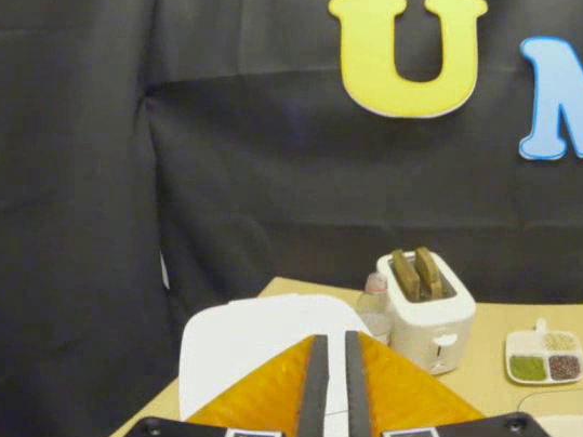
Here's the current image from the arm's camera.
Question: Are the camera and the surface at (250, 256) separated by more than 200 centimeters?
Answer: No.

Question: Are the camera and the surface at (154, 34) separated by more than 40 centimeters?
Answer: Yes.

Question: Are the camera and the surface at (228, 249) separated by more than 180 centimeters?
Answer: No.

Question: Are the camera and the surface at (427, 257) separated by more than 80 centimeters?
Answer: No.

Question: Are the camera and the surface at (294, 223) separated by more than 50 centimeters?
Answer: Yes.

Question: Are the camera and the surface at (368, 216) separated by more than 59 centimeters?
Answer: Yes.

